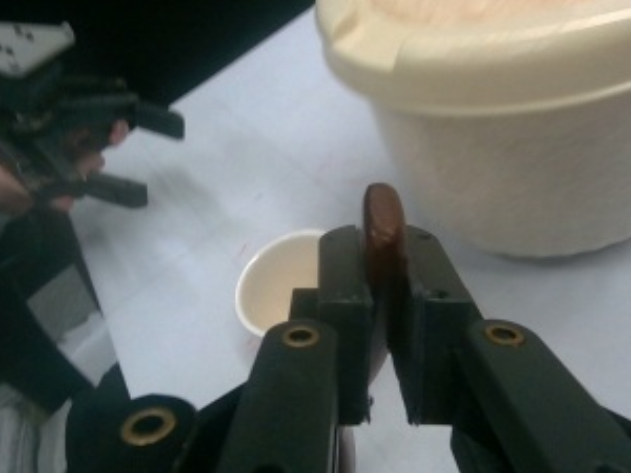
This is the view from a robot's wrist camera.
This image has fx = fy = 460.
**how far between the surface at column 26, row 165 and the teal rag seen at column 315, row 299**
I can't tell, because I don't see any teal rag.

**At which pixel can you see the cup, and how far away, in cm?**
column 270, row 286, 25.1 centimeters

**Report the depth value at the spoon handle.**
The spoon handle lies at roughly 9.3 centimeters from the camera.

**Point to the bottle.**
I don't see any bottle in this image.

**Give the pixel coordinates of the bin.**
column 560, row 144

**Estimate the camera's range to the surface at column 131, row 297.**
Measured from the camera, the surface at column 131, row 297 is 37.1 centimeters away.

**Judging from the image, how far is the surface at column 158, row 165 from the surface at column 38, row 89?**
A straight line from the surface at column 158, row 165 to the surface at column 38, row 89 would be 16.4 centimeters long.

